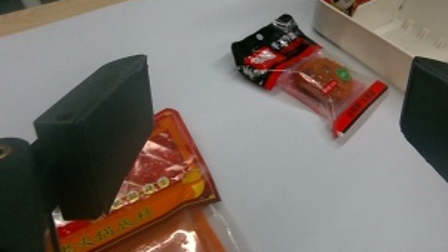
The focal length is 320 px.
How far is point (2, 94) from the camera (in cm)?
29.4
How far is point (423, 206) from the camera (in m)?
0.267
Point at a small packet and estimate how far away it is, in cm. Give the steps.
Location: (281, 60)
Endpoints: (253, 36), (361, 113)
Apparent size = √((361 − 253)² + (113 − 36)²) = 133 px
Real size ≈ 15.1 cm
Distance = focal length × real size / apparent size = 320 × 15.1 / 133 = 36.3 cm
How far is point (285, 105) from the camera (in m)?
0.330
